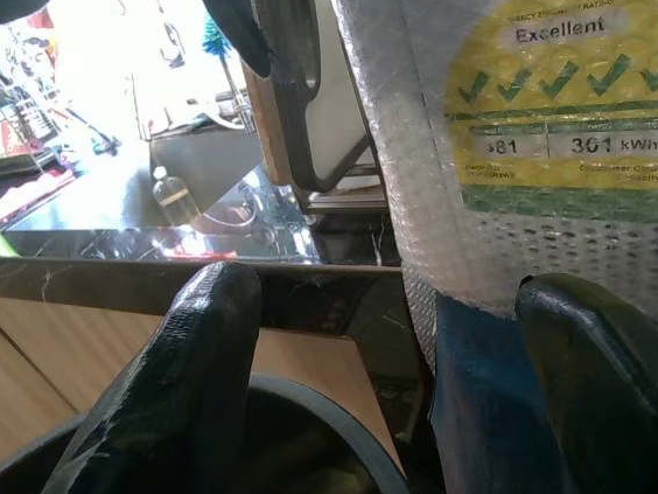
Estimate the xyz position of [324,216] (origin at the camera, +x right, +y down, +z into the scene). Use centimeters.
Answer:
(-0.4, -3.7, 57.4)

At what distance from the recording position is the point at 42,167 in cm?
124.2

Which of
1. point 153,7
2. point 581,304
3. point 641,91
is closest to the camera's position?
point 581,304

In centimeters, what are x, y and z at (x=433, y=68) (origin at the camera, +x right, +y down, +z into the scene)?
(4.1, -6.9, 18.0)

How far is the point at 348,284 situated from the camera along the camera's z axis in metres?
0.482

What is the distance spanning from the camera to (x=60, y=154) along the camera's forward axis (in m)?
1.257

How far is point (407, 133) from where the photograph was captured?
0.208 metres

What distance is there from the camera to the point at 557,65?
0.505 ft

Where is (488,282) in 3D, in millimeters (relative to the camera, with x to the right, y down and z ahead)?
(81, 18, 237)

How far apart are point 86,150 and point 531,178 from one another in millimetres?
1332

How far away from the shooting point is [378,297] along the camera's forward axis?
1.544 ft

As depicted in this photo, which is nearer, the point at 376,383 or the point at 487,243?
the point at 487,243

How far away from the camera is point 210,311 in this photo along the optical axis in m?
0.077

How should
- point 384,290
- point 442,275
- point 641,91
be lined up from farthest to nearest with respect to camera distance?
point 384,290 > point 442,275 > point 641,91

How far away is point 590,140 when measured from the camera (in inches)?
6.42

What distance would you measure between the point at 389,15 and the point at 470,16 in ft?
0.108

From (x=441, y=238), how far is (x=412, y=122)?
65 millimetres

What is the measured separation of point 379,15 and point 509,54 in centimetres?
5.3

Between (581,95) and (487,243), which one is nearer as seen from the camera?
(581,95)

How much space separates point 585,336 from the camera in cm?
7.3

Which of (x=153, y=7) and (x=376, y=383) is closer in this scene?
(x=376, y=383)

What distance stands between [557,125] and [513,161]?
0.023m

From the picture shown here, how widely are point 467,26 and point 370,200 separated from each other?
1.146 ft
